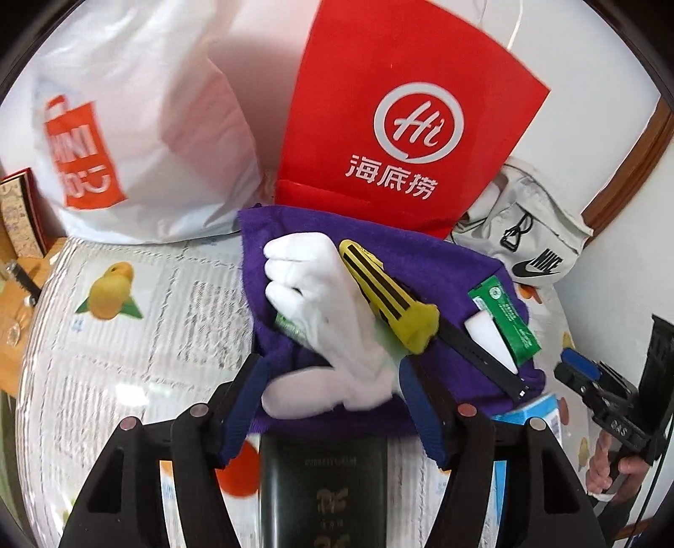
Where in the image can you see a white glove? Not visible? Then just say absent.
320,295
Of the surface at 381,292 and the surface at 410,213, which has the smaller depth?
the surface at 381,292
